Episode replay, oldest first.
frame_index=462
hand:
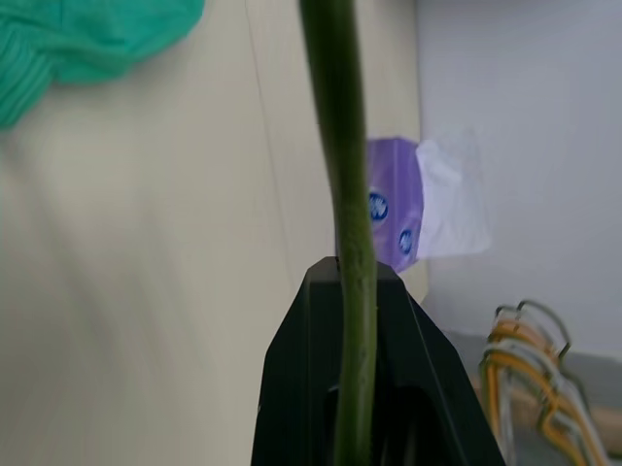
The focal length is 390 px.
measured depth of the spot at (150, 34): 5.8in
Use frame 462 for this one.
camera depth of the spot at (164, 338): 7.5in
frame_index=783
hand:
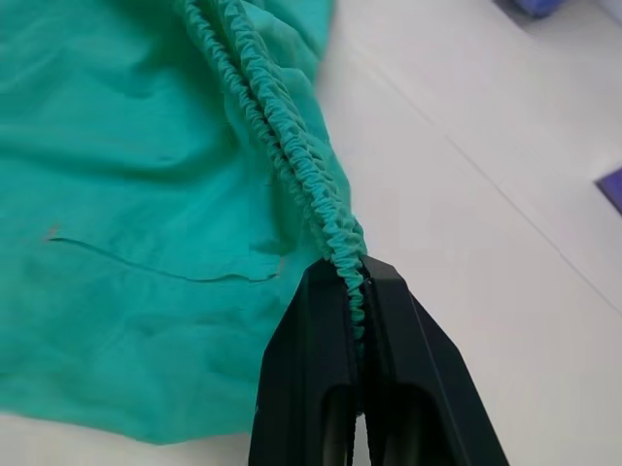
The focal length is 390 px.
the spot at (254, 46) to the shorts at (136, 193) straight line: 4.8in
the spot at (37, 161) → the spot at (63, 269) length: 2.1in
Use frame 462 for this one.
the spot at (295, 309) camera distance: 2.8in
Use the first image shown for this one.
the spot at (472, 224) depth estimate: 14.7in
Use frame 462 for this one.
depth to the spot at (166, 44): 6.0in
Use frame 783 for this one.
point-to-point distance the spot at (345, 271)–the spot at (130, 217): 5.7in
